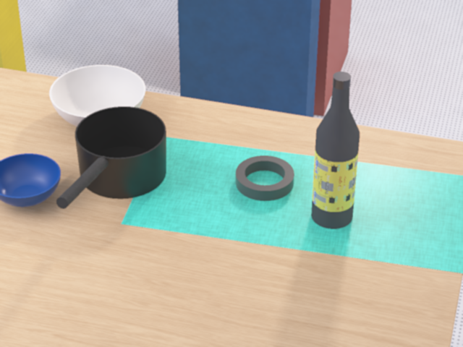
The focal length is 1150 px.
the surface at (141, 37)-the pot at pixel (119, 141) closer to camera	the pot at pixel (119, 141)
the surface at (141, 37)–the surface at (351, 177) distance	2.49 m
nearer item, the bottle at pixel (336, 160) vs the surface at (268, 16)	the bottle at pixel (336, 160)
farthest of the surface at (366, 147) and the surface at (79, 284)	the surface at (366, 147)
